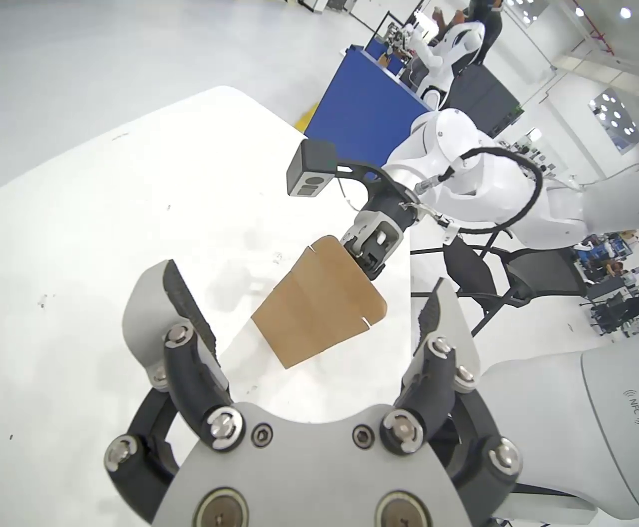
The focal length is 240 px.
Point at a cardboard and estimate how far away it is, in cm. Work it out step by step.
Position in the image: (325, 302)
Edges: (288, 273), (340, 342)
Apparent size = √((340 - 288)² + (342 - 273)²) = 86 px
Actual size ≈ 7.6 cm
Distance from the camera = focal length · actual size / apparent size = 240 · 7.6 / 86 = 21.2 cm
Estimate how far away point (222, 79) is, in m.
1.920
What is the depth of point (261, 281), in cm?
33.9
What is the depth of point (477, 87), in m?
4.516
